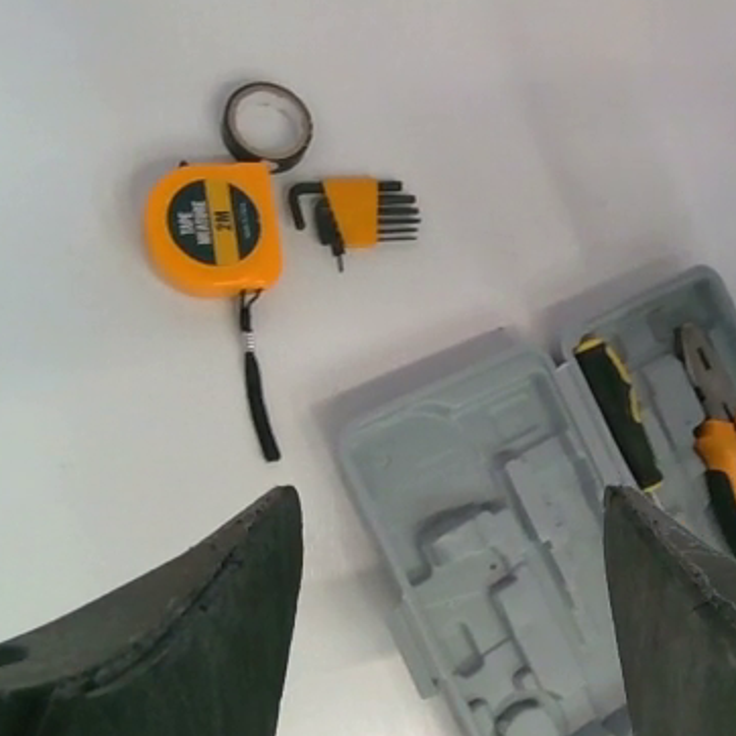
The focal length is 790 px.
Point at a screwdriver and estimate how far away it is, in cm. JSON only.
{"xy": [604, 371], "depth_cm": 40.8}
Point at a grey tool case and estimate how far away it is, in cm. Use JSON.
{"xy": [478, 452], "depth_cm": 39.5}
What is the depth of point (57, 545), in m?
0.321
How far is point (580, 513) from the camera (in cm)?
40.9
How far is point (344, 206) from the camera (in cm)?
39.0
